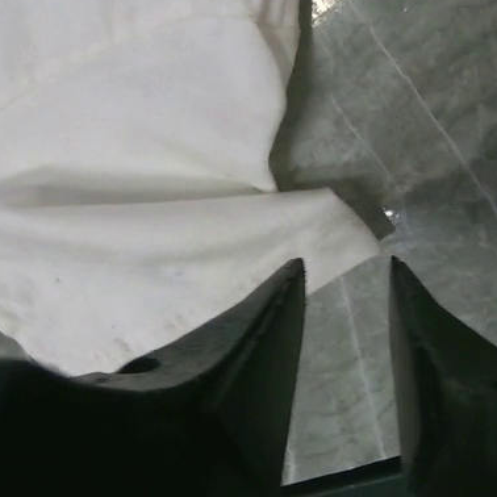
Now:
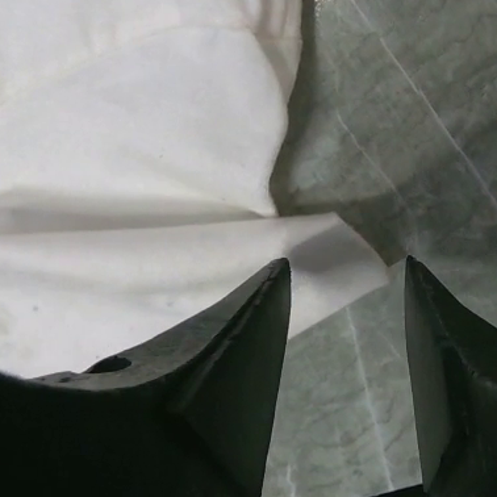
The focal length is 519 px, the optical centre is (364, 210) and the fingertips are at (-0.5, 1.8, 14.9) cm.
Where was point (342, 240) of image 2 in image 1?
[336, 214]
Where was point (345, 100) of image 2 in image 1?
[339, 85]
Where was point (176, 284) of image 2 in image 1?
[184, 254]
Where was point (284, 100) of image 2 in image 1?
[283, 84]
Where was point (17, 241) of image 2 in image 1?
[43, 215]
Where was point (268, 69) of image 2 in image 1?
[269, 55]
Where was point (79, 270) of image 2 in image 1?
[98, 241]
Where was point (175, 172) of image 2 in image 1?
[185, 150]
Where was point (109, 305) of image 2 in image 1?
[125, 276]
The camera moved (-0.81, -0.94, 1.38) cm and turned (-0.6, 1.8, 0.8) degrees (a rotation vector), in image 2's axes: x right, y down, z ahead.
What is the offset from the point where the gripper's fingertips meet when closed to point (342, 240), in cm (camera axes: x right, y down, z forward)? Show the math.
In image 1: (336, 214)
Lens distortion: small
Without the rotation = (336, 214) rotated by (0.6, -1.8, -0.8) degrees = (320, 209)
Disparity in y = 209 - 240 = -31 px
Pixels from centre = 209 - 210 = -1 px
Depth = (focal length × move down - pixels from centre × move ahead) / disparity = (519 × (-0.94) - (-1) × 1.38) / (-31) = (-487.86 - (-1.38)) / (-31) = -486.48 / (-31) = 15.7 cm
Right of the camera = (x - centre x) × depth / focal length = (342 - 364) × 15.7 / 519 = -0.7 cm
Down from the camera = (y - centre y) × depth / focal length = (240 - 210) × 15.7 / 519 = 0.9 cm
Offset = (right, down, depth) - fingertips = (-0.7, 0.9, 15.7) - (-0.5, 1.8, 14.9) = (-0.2, -0.9, 0.8) cm
If I closed now, would that point be between the fingertips? maybe
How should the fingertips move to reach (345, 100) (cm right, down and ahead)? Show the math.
In image 1: (339, 85)
Lens distortion: small
Without the rotation = (339, 85) rotated by (0.6, -1.8, -0.8) degrees = (321, 79)
Disparity in x = 321 - 345 = -24 px
Pixels from centre = 321 - 364 = -43 px
Depth = (focal length × move right - pixels from centre × move ahead) / disparity = (519 × (-0.81) - (-43) × 1.38) / (-24) = (-420.39 - (-59.34)) / (-24) = -361.05 / (-24) = 15.0 cm
Right of the camera = (x - centre x) × depth / focal length = (345 - 364) × 15.0 / 519 = -0.5 cm
Down from the camera = (y - centre y) × depth / focal length = (100 - 210) × 15.0 / 519 = -3.2 cm
Offset = (right, down, depth) - fingertips = (-0.5, -3.2, 15.0) - (-0.5, 1.8, 14.9) = (0.0, -5.0, 0.1) cm
If I closed now, would that point be between the fingertips? no
